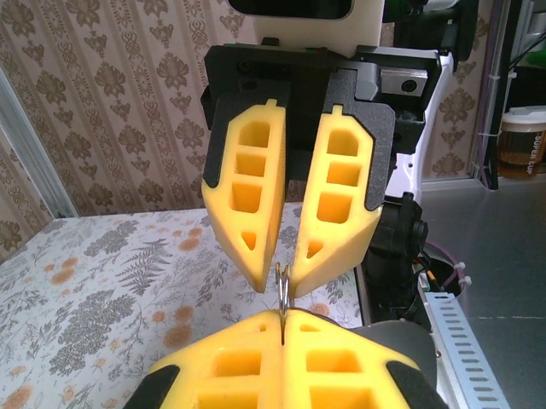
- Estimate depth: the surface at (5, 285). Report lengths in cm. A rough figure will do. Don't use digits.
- Sixty-two centimetres.
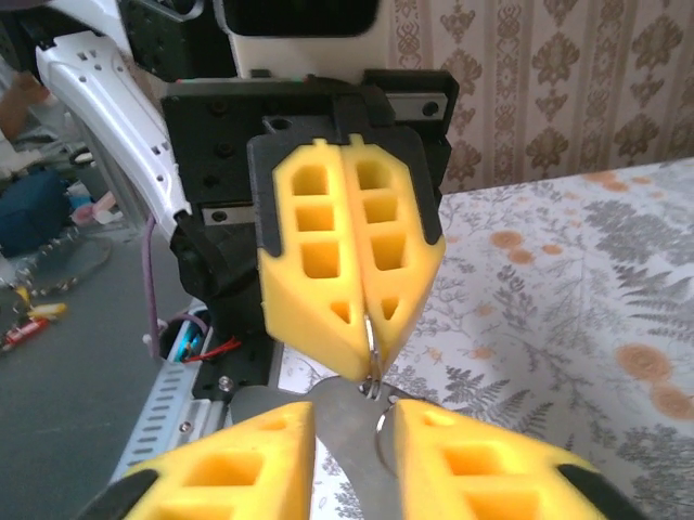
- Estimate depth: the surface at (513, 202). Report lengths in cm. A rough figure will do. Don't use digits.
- Sixty centimetres.
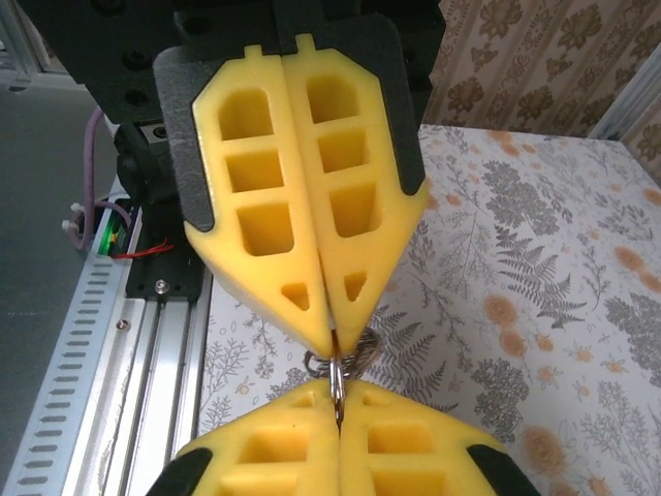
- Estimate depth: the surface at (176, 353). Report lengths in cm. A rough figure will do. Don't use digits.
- Thirty-seven centimetres.
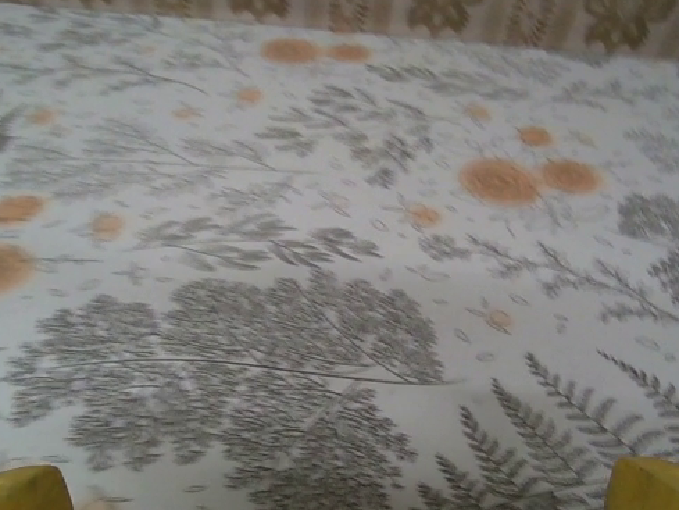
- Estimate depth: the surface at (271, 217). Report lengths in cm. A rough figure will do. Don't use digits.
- Twenty-five centimetres.
